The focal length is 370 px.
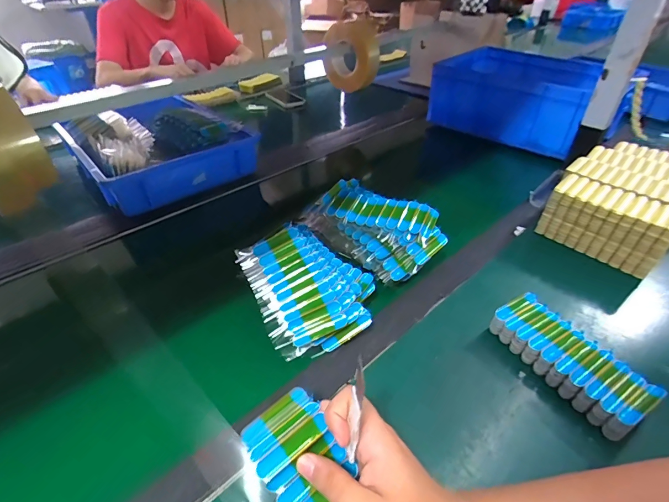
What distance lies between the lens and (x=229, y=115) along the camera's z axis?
1.159 m

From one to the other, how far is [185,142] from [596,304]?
2.398 feet

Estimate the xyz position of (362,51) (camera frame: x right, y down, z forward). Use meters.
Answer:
(0.063, -0.450, 0.828)

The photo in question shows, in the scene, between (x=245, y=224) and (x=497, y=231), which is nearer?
(x=497, y=231)

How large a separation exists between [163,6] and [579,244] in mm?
1523

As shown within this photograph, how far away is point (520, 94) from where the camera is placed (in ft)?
2.658

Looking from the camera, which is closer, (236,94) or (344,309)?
(344,309)

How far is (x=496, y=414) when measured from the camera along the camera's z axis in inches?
14.43

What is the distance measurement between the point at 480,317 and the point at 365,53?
2.174 feet

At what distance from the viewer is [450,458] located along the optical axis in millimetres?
334

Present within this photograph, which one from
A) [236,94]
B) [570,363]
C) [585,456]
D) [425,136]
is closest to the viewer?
[585,456]

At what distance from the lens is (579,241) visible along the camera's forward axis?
566 mm

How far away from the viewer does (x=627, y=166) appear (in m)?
0.606

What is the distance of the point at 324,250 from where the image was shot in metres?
0.479

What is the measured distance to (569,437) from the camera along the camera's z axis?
349 millimetres

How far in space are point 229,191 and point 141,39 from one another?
3.307 feet

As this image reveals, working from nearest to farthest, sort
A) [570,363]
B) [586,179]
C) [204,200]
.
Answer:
[570,363] → [586,179] → [204,200]

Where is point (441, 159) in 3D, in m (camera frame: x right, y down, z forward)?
(0.309, -0.264, 1.057)

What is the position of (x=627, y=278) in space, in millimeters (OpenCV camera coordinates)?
(425, 40, 532)

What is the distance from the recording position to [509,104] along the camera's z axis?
85.2 centimetres

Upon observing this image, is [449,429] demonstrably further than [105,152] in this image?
No

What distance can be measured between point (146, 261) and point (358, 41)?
664 mm

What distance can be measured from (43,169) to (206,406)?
1.259 feet
